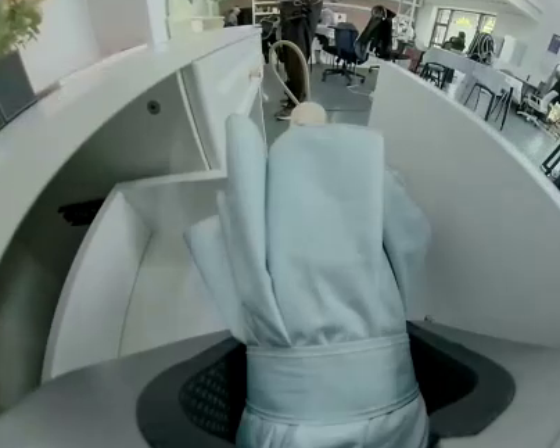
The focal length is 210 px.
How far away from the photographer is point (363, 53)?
83.84 inches

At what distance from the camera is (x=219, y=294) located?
86mm

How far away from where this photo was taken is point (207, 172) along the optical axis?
0.21 meters

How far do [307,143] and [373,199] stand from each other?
1.48 inches

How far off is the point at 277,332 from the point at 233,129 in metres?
0.08

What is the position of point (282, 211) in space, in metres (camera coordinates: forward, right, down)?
(0.082, 0.001, -0.005)

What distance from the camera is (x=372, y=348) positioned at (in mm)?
63

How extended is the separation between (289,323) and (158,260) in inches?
9.03

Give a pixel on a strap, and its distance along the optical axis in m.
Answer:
(325,377), 0.063 m

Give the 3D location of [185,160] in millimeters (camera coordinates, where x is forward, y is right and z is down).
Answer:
(226, -106, -69)

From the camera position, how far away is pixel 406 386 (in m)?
0.06

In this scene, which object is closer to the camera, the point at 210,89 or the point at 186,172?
the point at 210,89

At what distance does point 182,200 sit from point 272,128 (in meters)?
1.55

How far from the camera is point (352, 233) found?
0.243 feet

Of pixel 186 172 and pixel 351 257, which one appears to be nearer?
pixel 351 257

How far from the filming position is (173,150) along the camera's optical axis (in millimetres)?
216

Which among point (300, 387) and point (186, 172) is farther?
point (186, 172)

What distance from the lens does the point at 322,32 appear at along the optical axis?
2.43 metres
